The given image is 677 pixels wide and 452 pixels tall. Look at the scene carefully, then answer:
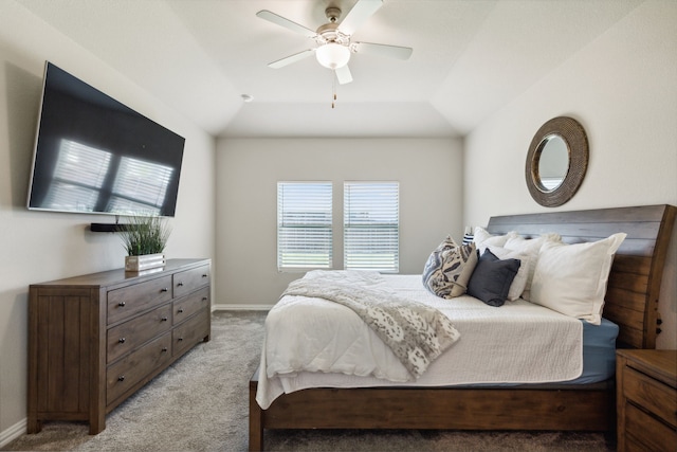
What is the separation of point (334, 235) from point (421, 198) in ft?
4.60

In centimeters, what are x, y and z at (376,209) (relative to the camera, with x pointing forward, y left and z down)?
(489, -56, -25)

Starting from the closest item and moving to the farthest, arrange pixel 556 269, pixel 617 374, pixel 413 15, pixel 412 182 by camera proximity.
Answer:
pixel 617 374 < pixel 556 269 < pixel 413 15 < pixel 412 182

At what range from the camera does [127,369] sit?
86.9 inches

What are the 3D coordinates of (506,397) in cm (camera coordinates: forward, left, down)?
(186, -95, 97)

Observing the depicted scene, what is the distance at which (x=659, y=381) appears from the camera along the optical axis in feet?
4.69

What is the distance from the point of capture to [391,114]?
14.4 ft

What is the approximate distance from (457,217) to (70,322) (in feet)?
14.8

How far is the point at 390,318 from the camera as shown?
186 centimetres

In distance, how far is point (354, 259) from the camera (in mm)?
4902

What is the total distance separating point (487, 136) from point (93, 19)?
395 centimetres

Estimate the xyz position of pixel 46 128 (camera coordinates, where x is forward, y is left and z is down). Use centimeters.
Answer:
(195, 174, -58)

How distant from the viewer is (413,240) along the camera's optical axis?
4.86 m

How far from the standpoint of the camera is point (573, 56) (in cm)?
252

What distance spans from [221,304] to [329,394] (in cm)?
348

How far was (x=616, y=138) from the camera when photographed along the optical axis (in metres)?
2.18

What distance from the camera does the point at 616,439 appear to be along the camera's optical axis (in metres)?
1.87

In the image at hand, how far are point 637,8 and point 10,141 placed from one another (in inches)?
151

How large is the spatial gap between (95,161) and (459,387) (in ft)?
9.33

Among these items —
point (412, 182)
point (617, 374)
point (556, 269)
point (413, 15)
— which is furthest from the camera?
point (412, 182)

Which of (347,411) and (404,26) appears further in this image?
(404,26)

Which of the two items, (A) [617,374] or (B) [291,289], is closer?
(A) [617,374]

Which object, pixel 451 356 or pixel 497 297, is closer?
pixel 451 356
